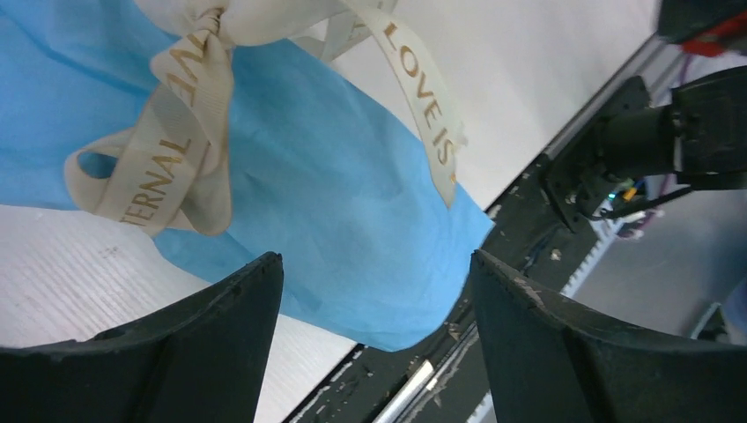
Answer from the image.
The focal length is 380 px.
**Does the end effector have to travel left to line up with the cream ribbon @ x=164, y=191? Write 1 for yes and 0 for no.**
1

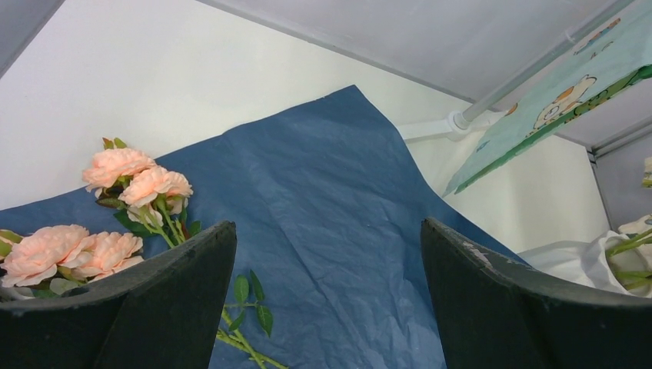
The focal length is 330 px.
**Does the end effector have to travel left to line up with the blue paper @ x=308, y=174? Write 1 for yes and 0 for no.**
1

